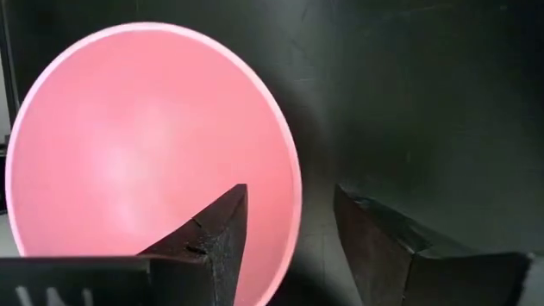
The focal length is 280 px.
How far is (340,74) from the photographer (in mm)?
172

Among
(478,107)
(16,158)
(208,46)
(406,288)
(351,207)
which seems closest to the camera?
(406,288)

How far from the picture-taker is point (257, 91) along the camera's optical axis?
108 millimetres

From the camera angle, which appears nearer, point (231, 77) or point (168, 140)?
point (231, 77)

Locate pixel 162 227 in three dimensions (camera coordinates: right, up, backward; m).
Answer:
(-0.069, -0.047, -0.177)

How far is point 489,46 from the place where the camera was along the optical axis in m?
0.153

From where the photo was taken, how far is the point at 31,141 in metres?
0.138

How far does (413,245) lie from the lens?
0.063 m

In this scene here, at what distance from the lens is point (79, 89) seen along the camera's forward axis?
0.139m

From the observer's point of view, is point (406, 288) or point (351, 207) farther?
point (351, 207)

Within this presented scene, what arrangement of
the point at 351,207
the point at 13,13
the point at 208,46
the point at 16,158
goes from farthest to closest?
the point at 13,13 → the point at 16,158 → the point at 208,46 → the point at 351,207

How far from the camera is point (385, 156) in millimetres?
168

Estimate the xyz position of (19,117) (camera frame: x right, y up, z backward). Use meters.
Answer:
(-0.121, 0.017, -0.132)

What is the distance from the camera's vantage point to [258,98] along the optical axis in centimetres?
11.3

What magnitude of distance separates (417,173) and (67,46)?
268 millimetres

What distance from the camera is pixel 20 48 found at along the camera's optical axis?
22.7 centimetres

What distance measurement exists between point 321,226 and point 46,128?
16.2cm

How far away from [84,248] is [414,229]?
0.166 m

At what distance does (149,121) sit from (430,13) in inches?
6.92

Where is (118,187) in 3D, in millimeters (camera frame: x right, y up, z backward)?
(-95, -21, -172)

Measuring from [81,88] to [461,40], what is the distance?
20.5 centimetres

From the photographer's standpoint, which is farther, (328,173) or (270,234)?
(328,173)

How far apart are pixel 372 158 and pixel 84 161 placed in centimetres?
16.8
